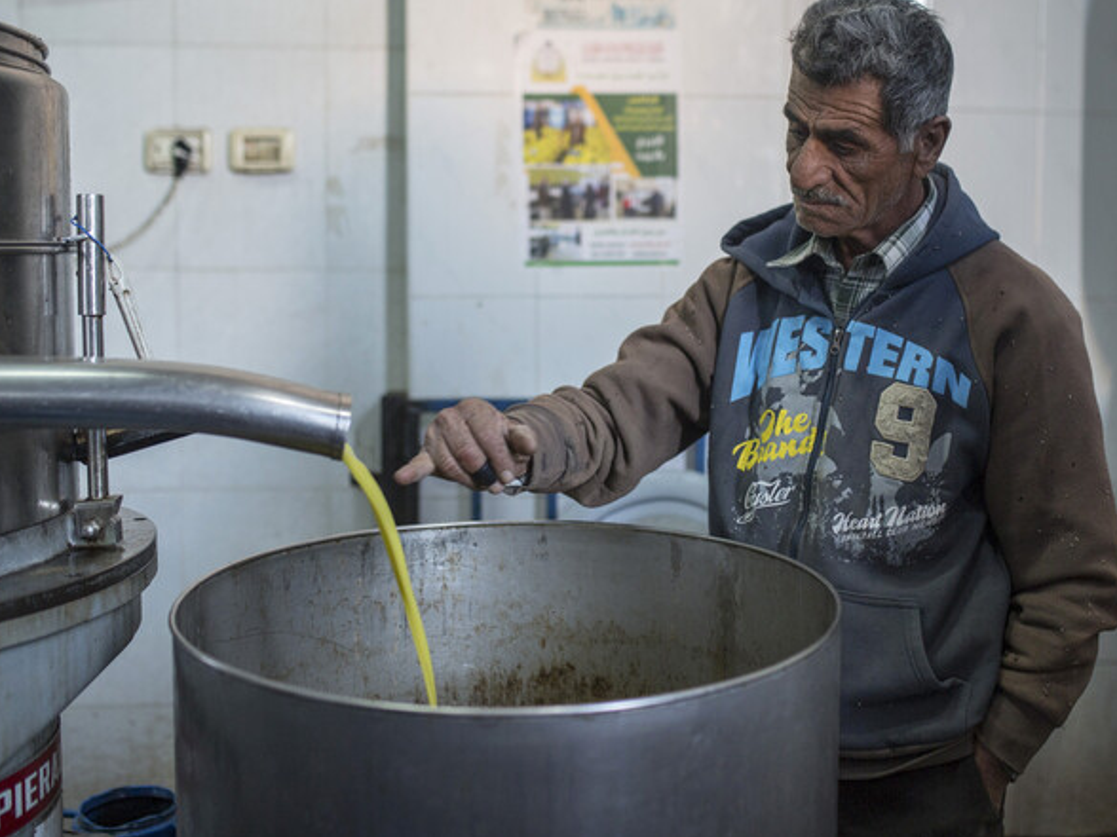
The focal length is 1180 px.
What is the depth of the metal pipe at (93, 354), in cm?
104.5
